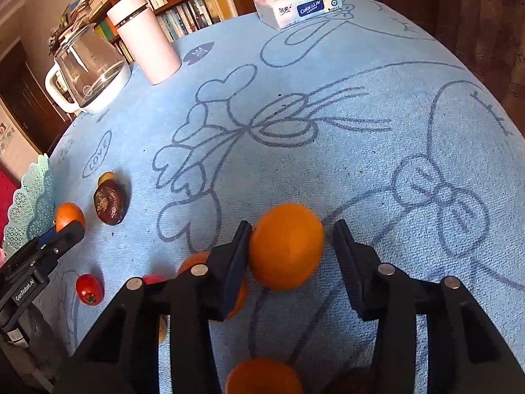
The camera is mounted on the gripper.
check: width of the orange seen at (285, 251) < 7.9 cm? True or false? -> True
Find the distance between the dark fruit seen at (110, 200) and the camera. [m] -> 0.154 m
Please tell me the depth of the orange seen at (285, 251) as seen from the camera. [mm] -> 97 mm
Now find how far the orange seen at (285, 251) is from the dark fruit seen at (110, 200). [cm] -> 17.1 cm
